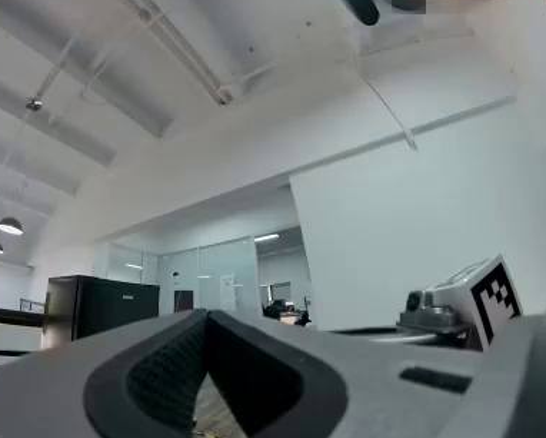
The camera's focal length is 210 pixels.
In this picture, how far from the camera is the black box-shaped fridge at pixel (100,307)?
~63 cm

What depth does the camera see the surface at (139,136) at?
~303 cm

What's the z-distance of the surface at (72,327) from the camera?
~52 cm

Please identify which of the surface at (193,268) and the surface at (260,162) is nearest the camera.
the surface at (260,162)

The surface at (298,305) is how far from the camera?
~648 cm

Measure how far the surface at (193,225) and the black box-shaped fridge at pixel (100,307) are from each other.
~421 cm

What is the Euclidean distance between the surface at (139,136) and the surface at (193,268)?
~298 cm

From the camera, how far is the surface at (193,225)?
~468 cm

